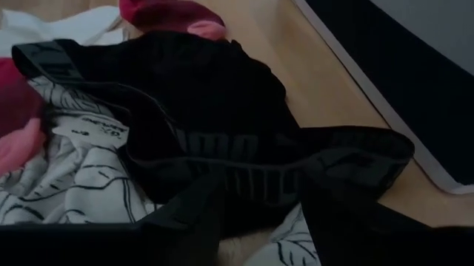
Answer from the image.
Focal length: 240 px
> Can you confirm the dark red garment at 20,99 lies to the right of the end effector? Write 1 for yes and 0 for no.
0
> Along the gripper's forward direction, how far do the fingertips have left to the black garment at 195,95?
6.1 cm.
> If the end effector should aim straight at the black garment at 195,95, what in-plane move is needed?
Left 3.9 cm, then up 2.4 cm.
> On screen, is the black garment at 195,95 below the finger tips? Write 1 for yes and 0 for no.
0.
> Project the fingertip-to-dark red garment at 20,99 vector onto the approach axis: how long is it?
8.4 cm.
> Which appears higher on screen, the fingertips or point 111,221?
The fingertips.
